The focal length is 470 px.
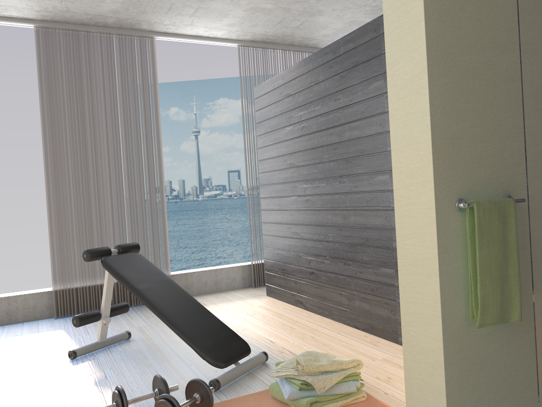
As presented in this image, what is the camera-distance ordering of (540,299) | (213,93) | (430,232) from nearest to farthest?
(540,299) → (430,232) → (213,93)

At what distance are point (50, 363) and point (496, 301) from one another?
2.82 meters

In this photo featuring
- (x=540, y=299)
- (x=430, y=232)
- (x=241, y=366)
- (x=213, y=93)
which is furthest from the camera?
(x=213, y=93)

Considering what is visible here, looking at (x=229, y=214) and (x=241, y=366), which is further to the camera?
(x=229, y=214)

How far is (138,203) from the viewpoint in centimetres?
475

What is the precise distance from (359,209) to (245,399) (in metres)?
1.57

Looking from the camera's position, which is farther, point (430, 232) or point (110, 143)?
point (110, 143)

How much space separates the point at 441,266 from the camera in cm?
157

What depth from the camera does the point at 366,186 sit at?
3.27m

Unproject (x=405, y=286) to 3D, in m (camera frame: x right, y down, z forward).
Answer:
(0.49, 0.30, 1.71)

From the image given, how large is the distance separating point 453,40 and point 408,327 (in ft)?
3.34

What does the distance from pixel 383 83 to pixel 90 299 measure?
11.0ft

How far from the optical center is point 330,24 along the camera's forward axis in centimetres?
489

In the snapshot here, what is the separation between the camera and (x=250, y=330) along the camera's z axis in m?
3.62

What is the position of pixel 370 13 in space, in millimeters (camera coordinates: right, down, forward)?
(984, -1881, 4652)

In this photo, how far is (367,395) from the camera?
7.67 feet

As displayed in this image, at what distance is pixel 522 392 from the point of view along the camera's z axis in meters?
1.74

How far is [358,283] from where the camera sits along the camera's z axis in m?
3.43

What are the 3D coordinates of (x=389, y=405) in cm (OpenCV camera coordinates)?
(56, 95, 222)

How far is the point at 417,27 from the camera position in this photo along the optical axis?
5.17 feet

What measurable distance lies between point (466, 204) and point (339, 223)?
2.05 m

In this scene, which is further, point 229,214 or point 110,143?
point 229,214

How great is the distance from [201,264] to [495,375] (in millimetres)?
33568
